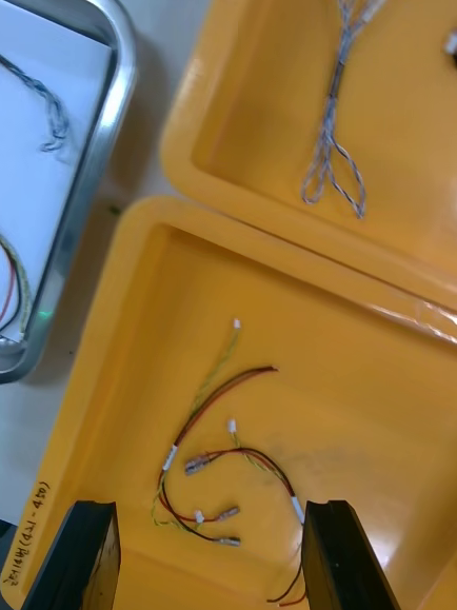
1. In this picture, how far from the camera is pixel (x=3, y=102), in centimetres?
I'd estimate 26.6 centimeters.
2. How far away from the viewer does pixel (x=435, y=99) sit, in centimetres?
26.2 centimeters.
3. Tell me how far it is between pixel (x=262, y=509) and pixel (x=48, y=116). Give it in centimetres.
I'd say 32.8 centimeters.
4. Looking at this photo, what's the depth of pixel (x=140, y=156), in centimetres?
It's roughly 27.6 centimeters from the lens.
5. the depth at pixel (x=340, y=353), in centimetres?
The depth is 30.0 centimeters.
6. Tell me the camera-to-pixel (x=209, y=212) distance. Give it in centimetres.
Approximately 21.8 centimeters.
